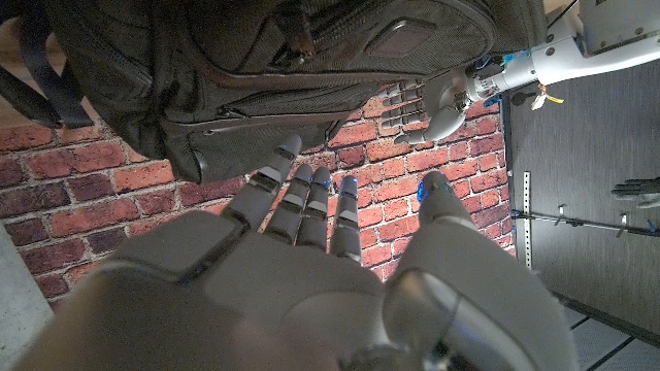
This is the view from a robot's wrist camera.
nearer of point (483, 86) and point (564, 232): point (483, 86)
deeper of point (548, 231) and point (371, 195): point (548, 231)
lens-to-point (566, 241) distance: 65.5 inches
